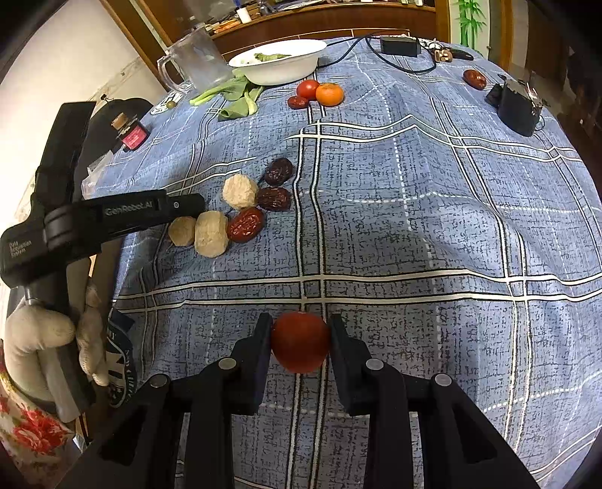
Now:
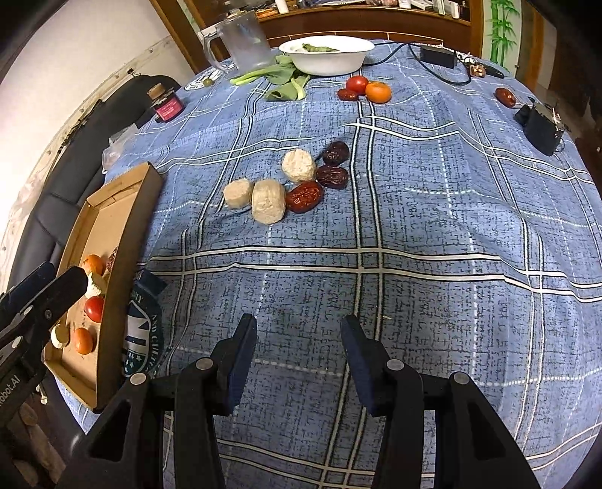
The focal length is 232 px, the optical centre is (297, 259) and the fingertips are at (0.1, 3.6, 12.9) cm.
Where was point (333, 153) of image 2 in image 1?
[274, 172]
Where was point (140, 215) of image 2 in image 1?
[108, 253]
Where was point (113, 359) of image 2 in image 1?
[99, 391]
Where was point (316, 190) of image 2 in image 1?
[255, 218]
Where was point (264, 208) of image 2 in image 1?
[205, 244]
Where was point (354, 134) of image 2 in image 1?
[298, 147]
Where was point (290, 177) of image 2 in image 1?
[231, 205]
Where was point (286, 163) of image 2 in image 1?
[226, 191]
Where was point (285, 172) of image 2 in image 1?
[225, 200]
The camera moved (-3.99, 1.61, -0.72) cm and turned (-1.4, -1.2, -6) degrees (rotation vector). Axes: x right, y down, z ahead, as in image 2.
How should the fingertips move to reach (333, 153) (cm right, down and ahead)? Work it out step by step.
Same point in image 1: (274, 172)
Lens distortion: too large to triangulate
Depth ≈ 19.0 cm
Right of the camera ≈ 3.3 cm
Down from the camera ≈ -9.5 cm
Offset = (right, down, depth) - fingertips = (3.3, -9.5, 19.0) - (0.1, 3.6, 12.9) = (3.2, -13.1, 6.1) cm
Between the fingers? no
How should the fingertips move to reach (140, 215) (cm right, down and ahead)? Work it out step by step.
Same point in image 1: (108, 253)
Lens distortion: too large to triangulate
Depth ≈ 22.8 cm
Right of the camera ≈ -18.8 cm
Down from the camera ≈ -5.2 cm
Offset = (right, down, depth) - fingertips = (-18.8, -5.2, 22.8) - (0.1, 3.6, 12.9) = (-18.9, -8.8, 9.9) cm
Between the fingers? no
